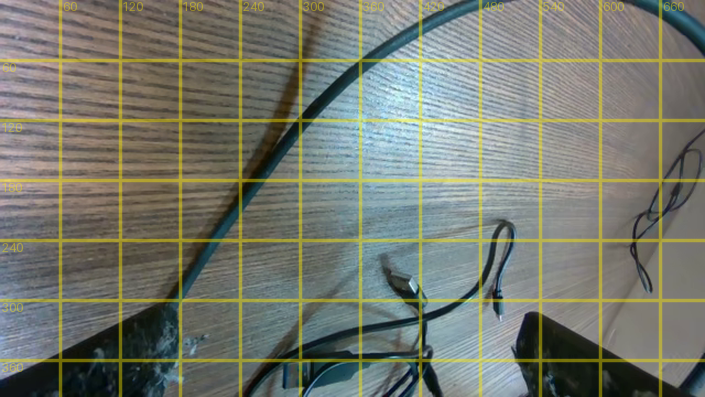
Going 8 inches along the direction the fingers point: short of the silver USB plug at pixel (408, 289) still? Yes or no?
no
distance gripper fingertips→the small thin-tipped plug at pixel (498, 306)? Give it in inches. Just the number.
9.5
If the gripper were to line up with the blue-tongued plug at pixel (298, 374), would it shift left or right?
left
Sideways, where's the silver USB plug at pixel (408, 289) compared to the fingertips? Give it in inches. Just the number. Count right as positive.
+1.2
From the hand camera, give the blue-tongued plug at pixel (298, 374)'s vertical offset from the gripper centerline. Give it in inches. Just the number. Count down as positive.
+3.1
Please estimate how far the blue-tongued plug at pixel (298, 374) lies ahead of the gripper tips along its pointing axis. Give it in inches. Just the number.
1.8
